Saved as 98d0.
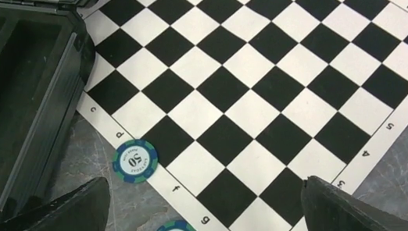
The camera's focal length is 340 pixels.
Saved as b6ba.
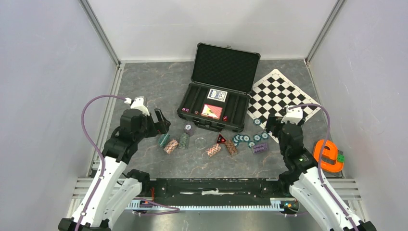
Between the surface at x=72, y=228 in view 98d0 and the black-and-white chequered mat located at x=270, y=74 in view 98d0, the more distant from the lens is the black-and-white chequered mat located at x=270, y=74 in view 98d0.
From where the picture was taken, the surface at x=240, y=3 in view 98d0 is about 372 mm away.
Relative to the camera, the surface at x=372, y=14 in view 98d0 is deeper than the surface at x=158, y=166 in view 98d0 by 67 mm.
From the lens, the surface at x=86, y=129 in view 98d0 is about 312 mm away.
